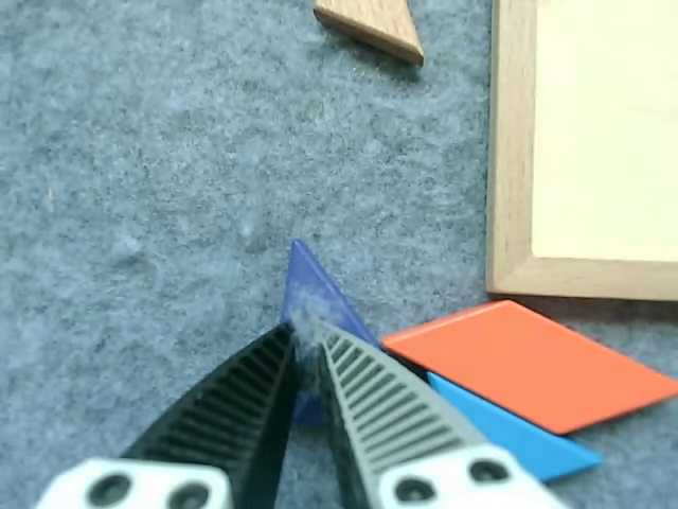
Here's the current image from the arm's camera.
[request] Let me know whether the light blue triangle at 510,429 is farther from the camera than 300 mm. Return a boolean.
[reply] false
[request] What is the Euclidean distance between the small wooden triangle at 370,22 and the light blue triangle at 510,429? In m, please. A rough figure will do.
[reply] 0.11
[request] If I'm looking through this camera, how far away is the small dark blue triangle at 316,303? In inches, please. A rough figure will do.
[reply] 5
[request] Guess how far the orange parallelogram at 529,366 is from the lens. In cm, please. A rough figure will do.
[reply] 12
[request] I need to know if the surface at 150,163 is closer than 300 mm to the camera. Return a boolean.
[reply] true
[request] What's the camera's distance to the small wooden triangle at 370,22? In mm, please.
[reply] 126
